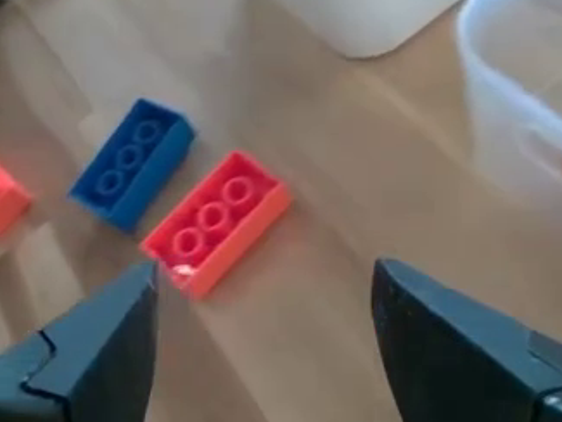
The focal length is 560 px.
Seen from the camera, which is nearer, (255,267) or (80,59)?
(255,267)

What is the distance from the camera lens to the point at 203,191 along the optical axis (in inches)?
10.25

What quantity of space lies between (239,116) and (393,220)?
3.95 inches

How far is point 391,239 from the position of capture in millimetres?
252

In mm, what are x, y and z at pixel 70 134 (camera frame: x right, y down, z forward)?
(-127, -46, 323)

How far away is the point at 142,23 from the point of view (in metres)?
0.35

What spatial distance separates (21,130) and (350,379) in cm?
24.5

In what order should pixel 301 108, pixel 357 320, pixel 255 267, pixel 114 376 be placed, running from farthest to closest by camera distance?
pixel 301 108 → pixel 255 267 → pixel 357 320 → pixel 114 376

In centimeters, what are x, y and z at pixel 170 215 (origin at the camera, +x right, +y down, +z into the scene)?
(-5.2, 0.2, 25.6)

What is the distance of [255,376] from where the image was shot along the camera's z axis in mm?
239

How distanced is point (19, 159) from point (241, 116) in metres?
0.14

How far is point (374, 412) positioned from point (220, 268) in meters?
0.09

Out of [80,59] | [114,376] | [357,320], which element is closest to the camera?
[114,376]

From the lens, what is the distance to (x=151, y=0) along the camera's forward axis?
0.36m

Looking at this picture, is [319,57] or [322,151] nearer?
[322,151]

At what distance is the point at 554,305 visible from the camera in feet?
0.74

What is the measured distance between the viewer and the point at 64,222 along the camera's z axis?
0.29 metres

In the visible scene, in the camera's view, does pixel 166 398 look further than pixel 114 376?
Yes

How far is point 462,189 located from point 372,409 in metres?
0.10

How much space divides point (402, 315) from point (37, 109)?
31.1 cm

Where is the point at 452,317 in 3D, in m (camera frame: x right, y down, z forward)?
(0.024, 0.015, 0.083)

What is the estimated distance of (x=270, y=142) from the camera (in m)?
0.29

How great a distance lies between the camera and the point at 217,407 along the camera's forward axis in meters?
0.24
